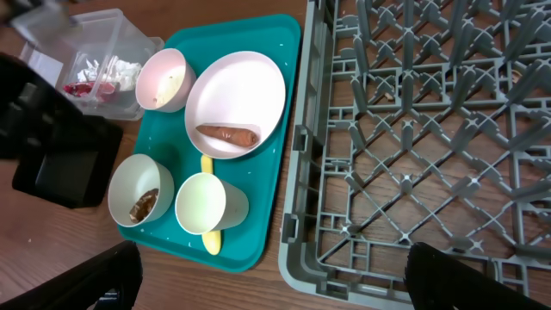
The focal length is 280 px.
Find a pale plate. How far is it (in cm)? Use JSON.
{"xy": [236, 99], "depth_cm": 47.2}
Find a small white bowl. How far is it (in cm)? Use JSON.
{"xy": [140, 176], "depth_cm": 49.6}
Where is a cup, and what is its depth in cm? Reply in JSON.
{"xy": [211, 207], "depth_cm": 36.2}
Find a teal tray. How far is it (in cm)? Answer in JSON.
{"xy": [267, 34], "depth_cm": 48.1}
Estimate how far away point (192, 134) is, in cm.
47.3
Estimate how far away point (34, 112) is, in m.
0.218
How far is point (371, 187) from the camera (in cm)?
34.9
